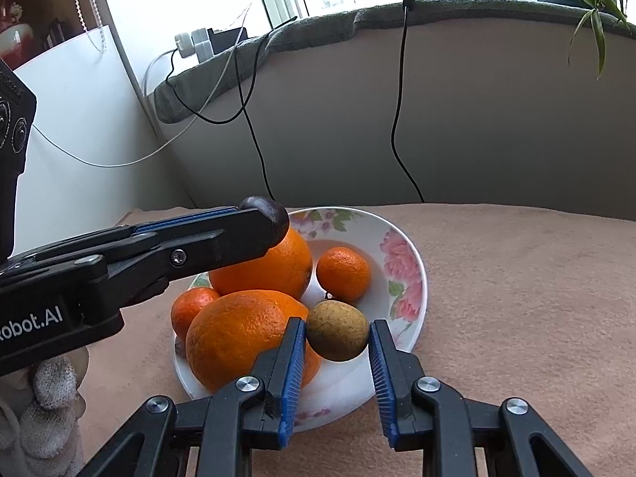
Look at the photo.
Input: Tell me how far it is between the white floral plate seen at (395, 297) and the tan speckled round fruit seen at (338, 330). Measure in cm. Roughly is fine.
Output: 8 centimeters
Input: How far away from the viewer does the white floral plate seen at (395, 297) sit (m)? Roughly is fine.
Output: 0.18 meters
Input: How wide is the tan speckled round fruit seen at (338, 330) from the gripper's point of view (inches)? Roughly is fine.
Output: 1 inch
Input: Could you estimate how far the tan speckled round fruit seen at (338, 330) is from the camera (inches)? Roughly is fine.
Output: 4 inches
